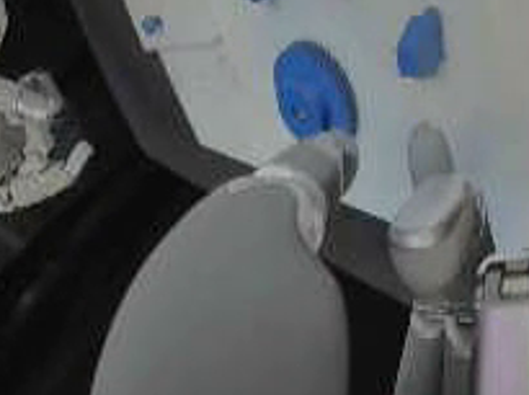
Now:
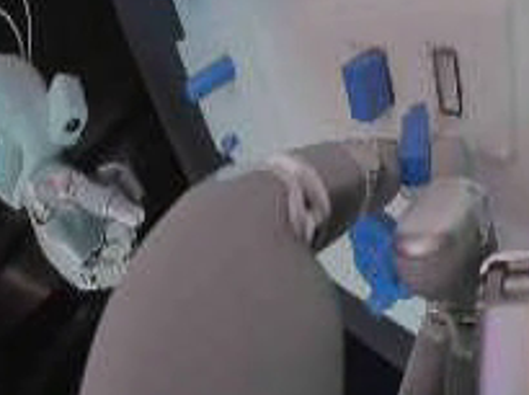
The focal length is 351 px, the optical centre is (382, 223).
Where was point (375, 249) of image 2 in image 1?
[298, 80]
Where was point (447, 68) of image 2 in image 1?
out of view
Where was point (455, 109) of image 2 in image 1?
out of view
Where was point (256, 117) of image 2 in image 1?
out of view
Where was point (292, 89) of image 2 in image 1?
out of view
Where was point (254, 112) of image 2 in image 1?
out of view
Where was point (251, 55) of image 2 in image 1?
out of view
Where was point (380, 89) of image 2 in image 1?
out of view
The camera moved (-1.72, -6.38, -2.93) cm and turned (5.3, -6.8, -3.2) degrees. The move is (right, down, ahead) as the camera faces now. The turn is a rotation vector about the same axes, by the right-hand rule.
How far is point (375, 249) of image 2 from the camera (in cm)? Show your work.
Same point in image 1: (298, 80)
Lens distortion: too large to triangulate
Estimated depth ≈ 23.2 cm
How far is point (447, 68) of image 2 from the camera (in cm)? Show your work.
Same point in image 1: out of view, so can't triangulate
Estimated depth ≈ 13.4 cm
